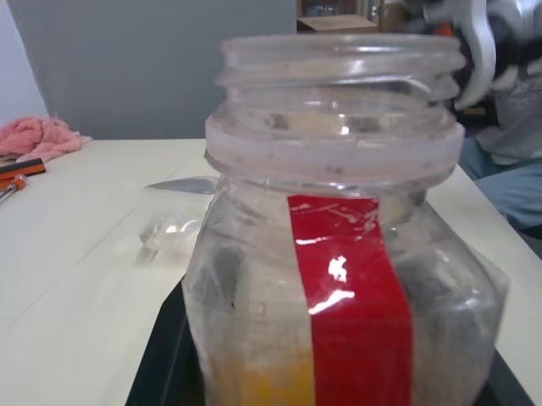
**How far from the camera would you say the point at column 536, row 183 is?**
roughly 90.9 centimeters

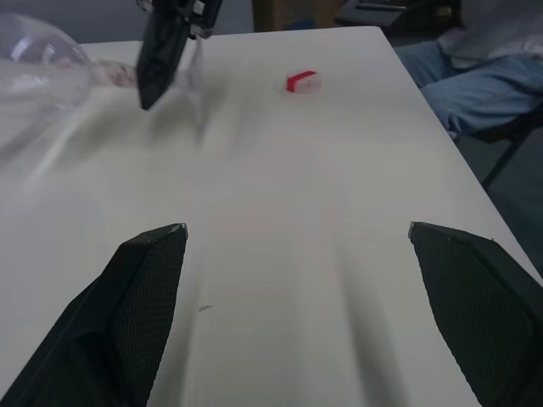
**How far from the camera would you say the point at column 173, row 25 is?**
roughly 24.3 centimeters

